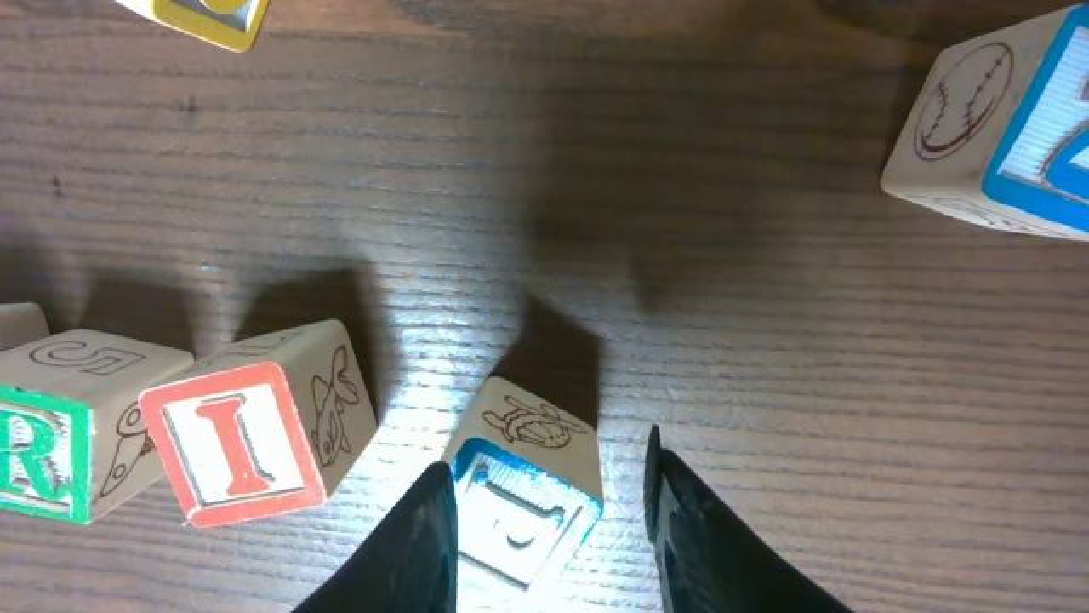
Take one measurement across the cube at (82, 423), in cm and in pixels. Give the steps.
Actual span ≈ 4.2 cm
Edges: (64, 519), (101, 332)
Apparent span = √((101 − 64)² + (519 − 332)²) = 191 px
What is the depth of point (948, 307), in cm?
12.1
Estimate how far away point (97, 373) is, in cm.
11.4
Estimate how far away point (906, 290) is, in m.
0.120
